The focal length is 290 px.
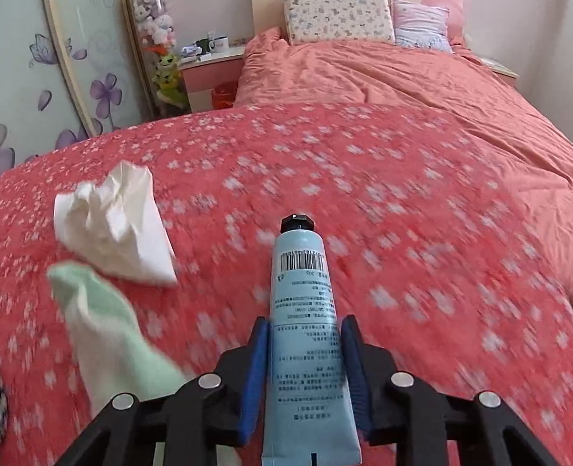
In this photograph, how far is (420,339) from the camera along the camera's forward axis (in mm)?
122

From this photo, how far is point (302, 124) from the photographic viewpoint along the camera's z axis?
0.262 meters

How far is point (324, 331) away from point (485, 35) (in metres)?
2.724

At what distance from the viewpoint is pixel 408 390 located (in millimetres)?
67

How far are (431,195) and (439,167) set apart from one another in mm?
41

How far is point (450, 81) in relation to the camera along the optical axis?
1.091 m

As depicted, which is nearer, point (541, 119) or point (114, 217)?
point (114, 217)

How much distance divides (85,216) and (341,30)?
6.007 feet

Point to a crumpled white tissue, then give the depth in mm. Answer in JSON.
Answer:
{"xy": [117, 228], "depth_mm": 133}

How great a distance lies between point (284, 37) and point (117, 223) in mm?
1834

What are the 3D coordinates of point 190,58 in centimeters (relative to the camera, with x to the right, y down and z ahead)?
(-61.7, -110.1, 154.3)

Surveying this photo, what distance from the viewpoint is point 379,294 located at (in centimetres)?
14.0

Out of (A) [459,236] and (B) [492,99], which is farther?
(B) [492,99]

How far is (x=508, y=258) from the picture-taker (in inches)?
5.75

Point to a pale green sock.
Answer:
[112, 347]

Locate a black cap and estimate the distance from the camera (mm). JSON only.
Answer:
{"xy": [298, 223], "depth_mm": 159}

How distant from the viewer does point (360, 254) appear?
0.518ft

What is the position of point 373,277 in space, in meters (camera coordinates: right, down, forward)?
(0.046, 0.023, 0.148)

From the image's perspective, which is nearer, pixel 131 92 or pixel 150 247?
pixel 150 247

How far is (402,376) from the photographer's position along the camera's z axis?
0.073m
